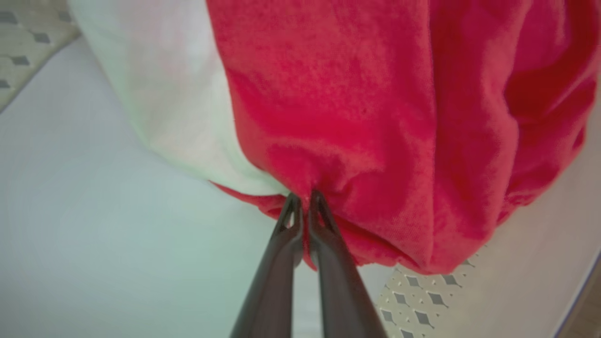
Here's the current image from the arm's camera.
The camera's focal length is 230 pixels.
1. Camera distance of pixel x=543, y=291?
85 millimeters.
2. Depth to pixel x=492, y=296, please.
96 millimeters.
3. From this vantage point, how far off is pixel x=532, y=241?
95 millimeters.
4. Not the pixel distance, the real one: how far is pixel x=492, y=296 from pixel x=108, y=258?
189 millimeters.
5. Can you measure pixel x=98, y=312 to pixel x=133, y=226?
53 millimeters.
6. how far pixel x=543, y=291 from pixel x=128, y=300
198 millimeters.
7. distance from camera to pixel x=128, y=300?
123 millimeters.
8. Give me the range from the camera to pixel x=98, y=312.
119 millimeters.
